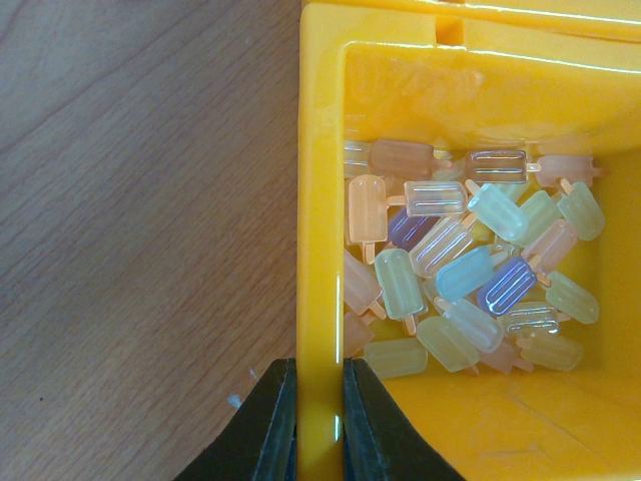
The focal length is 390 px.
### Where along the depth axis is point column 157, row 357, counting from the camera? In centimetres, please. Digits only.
15.1

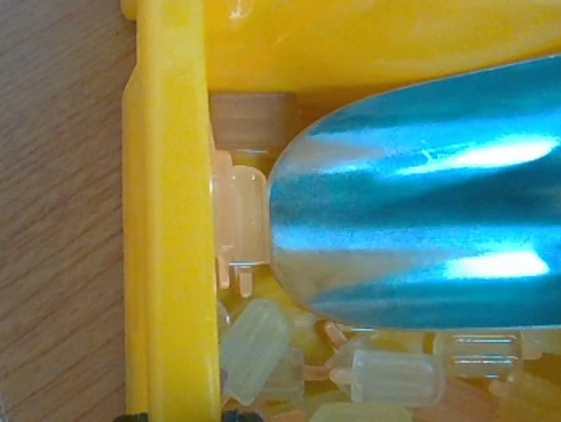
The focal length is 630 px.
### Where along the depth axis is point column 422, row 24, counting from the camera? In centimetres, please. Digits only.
14.5

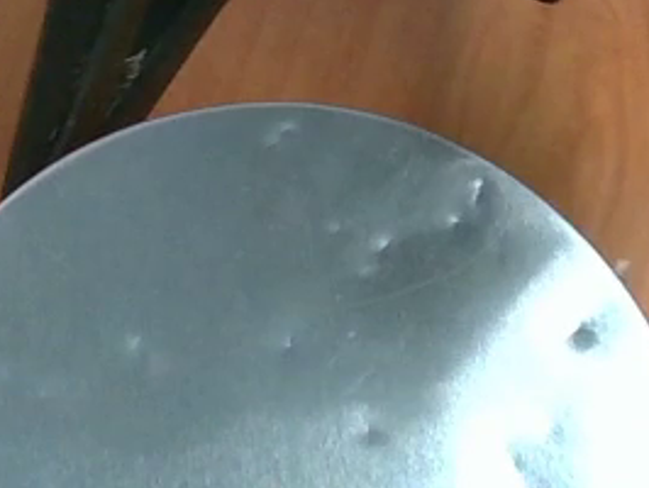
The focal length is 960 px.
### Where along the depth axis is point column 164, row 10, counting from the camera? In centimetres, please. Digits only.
14.1

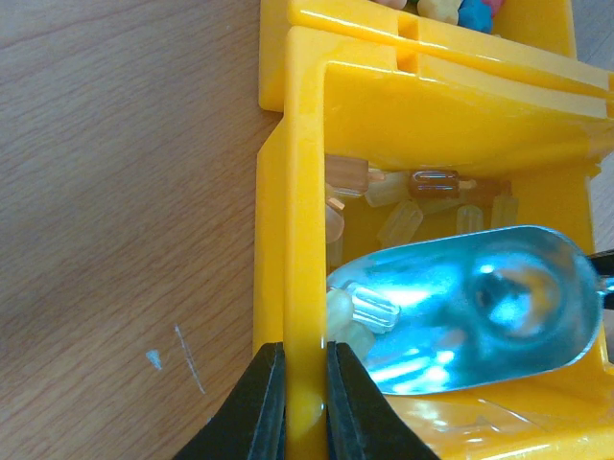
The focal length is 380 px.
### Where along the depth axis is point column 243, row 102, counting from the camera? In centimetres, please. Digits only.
17.0

